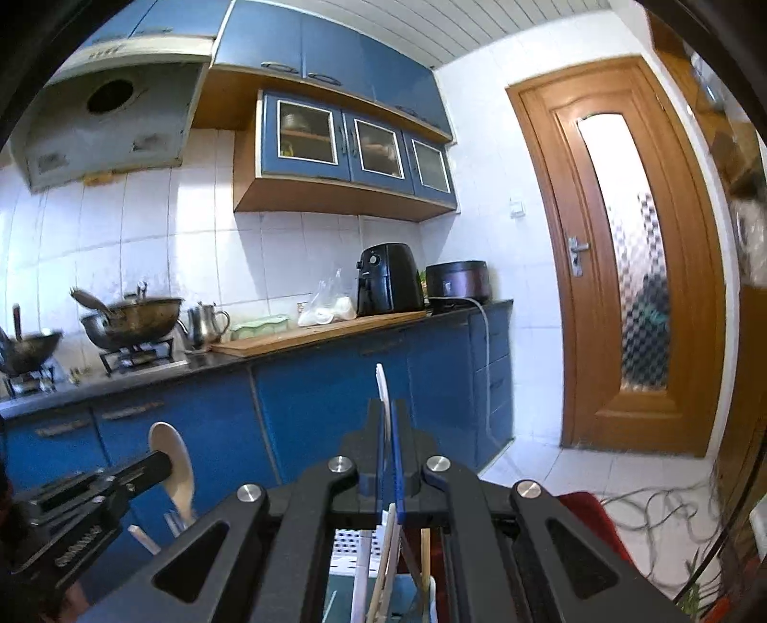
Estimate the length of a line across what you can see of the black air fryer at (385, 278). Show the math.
Real size ≈ 24.3 cm
Edges: (358, 281), (417, 275)
Size in the image = √((417 − 358)² + (281 − 275)²) = 59 px
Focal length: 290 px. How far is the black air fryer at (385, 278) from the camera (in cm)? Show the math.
Distance from the camera = focal length × real size / size in the image = 290 × 24.3 / 59 = 119.4 cm
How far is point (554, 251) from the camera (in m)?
1.175
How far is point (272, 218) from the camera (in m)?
1.124
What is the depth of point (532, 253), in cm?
126.8
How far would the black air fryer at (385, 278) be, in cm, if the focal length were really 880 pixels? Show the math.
Distance from the camera = focal length × real size / size in the image = 880 × 24.3 / 59 = 362.4 cm
